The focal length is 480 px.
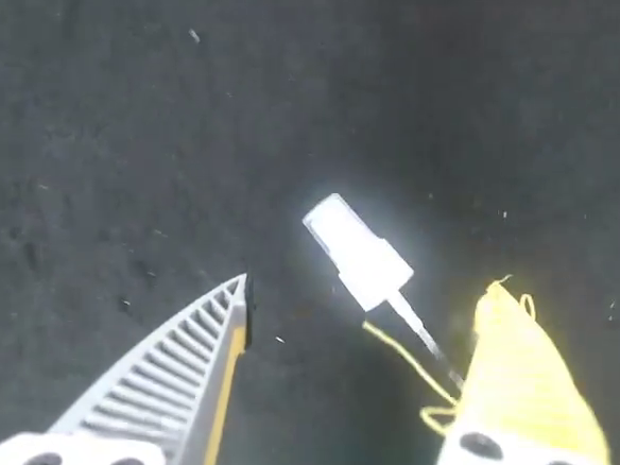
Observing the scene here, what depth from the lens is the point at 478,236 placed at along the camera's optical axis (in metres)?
0.200

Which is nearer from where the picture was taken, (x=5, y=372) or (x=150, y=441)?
(x=150, y=441)

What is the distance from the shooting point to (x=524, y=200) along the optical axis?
20.5cm

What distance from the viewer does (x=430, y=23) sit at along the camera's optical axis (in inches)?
8.59

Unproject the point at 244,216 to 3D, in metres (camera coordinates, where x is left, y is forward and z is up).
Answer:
(0.027, 0.198, 0.007)

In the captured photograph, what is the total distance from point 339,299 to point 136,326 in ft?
0.264

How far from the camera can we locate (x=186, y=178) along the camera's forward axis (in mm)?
199

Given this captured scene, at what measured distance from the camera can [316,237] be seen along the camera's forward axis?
0.646 ft

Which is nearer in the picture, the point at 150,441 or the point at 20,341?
the point at 150,441

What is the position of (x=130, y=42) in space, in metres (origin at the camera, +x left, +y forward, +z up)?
(0.078, 0.208, 0.082)

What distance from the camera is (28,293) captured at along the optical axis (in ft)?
0.622

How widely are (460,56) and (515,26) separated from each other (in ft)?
0.101

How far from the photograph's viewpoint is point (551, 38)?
0.720 ft

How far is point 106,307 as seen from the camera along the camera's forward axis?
0.623 feet

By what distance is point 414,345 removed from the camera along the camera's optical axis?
0.630 ft

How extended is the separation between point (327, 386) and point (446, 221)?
0.083 metres

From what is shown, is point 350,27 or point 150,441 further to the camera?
point 350,27

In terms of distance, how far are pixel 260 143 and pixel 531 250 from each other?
0.122 meters

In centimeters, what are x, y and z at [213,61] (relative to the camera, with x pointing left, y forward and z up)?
(4.2, 20.8, 7.5)

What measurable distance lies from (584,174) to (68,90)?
22.4 centimetres

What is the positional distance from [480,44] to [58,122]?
18.8cm
